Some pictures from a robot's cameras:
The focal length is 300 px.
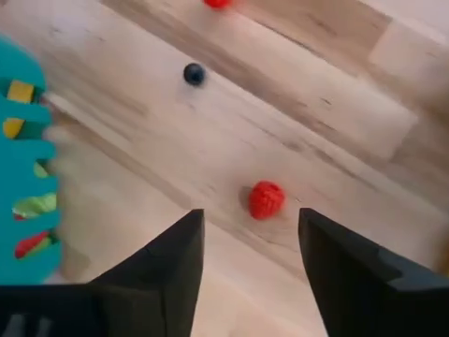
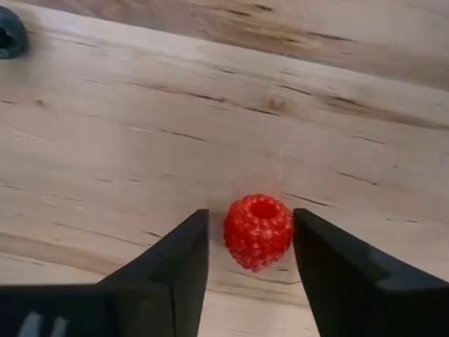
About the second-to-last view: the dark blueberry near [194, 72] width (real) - 0.017 m.
